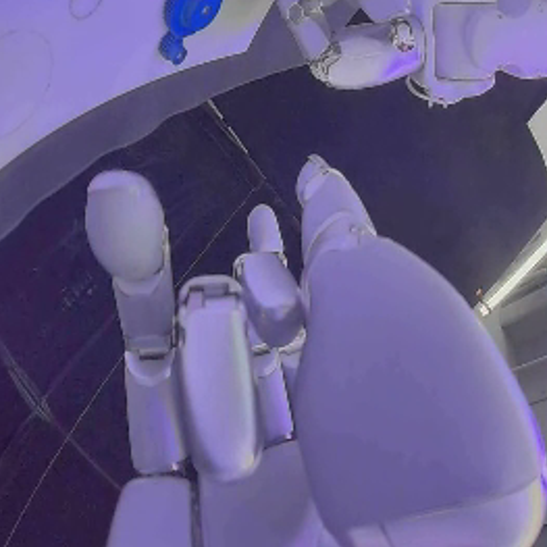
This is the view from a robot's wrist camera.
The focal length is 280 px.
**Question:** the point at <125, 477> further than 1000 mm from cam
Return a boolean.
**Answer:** False

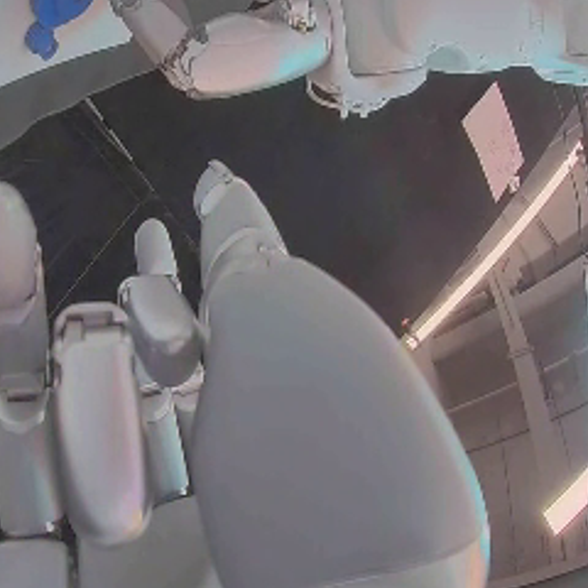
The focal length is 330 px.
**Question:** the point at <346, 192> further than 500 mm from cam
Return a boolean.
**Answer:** True

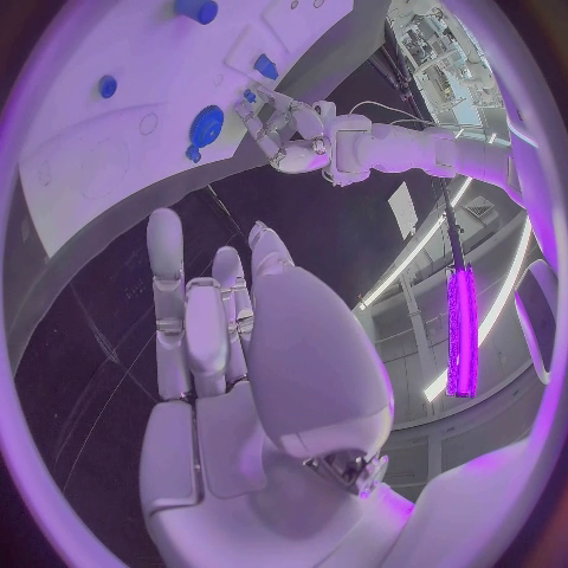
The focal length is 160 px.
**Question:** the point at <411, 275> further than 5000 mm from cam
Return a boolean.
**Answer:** False

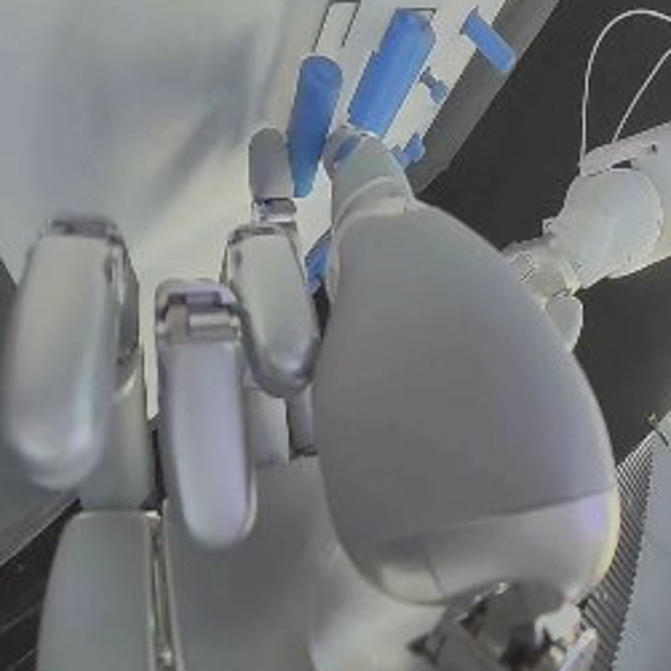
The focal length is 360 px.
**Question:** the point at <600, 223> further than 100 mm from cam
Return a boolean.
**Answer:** True

